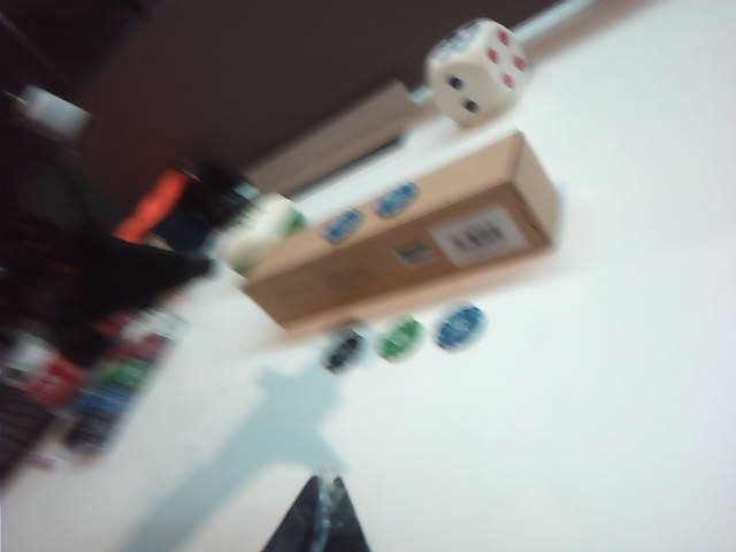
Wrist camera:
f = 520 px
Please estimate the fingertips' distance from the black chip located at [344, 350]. approx. 344 mm
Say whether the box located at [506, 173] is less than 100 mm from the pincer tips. no
